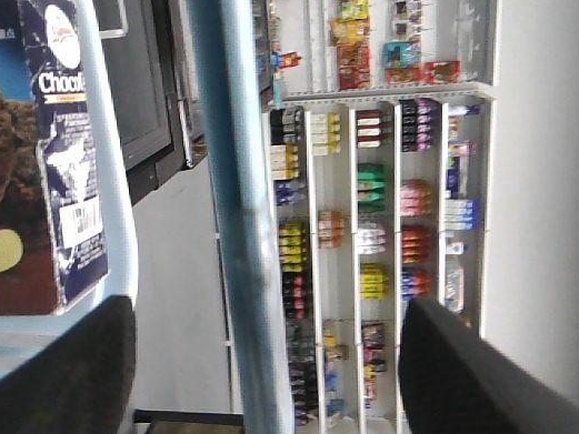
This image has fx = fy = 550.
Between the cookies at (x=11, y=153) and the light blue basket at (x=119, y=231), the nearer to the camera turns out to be the cookies.
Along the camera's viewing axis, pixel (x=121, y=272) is 10.7 inches out.
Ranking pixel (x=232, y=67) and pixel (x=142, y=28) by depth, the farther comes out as pixel (x=142, y=28).
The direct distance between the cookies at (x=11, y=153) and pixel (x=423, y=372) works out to 6.6 inches.
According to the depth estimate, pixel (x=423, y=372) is 4.2 inches from the camera.
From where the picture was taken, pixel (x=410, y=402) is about 4.5 inches away.
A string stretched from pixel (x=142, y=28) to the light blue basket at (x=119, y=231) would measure 20.1 inches.
